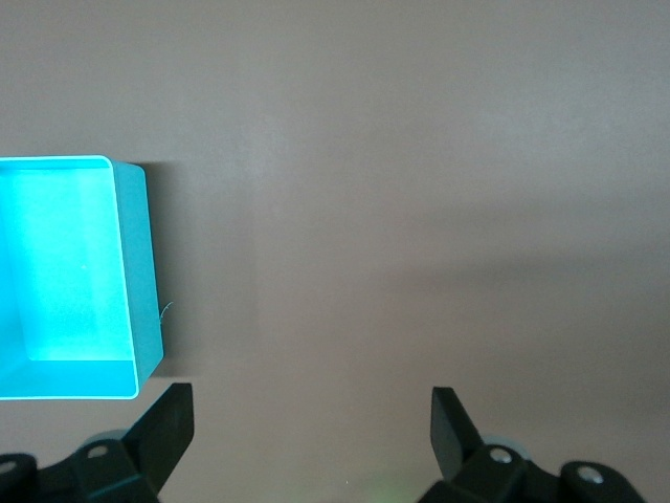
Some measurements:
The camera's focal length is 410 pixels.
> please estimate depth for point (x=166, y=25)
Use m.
0.549 m
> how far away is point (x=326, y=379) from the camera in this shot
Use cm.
64.4 cm
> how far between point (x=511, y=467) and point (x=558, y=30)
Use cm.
62.4 cm
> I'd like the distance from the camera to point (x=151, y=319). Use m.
0.601 m
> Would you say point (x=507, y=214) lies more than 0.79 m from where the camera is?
no
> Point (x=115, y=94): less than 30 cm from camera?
no
